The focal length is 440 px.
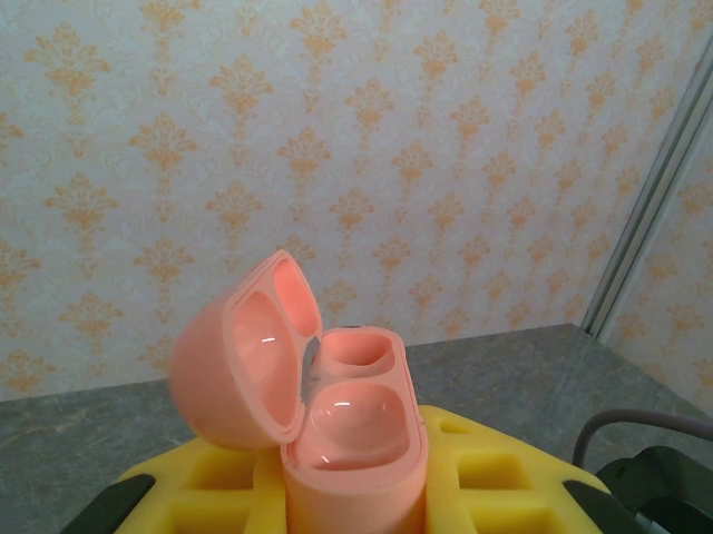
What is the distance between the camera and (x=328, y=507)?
0.198 feet

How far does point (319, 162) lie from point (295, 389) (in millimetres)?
441

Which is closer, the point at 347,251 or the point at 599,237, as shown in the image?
the point at 347,251

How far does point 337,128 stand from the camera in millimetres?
484

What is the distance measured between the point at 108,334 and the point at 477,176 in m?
0.49

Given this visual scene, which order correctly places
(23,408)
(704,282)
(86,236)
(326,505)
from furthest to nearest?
(704,282)
(23,408)
(86,236)
(326,505)

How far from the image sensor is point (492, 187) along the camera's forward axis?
0.61 meters

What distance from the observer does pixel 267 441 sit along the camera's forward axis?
6.2cm

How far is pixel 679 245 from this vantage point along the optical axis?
2.379 feet

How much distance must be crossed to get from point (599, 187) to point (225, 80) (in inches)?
23.68

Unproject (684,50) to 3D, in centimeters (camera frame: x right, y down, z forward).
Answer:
(49.4, -32.3, 64.4)

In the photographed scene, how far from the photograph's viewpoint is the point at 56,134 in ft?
1.25

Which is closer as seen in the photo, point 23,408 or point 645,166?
point 23,408

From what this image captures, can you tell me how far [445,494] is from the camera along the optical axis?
0.06 metres

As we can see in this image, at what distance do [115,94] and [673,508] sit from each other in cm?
47.6

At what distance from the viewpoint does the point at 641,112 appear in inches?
26.28

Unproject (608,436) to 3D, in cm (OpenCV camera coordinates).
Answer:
(33.8, 22.2, 57.0)
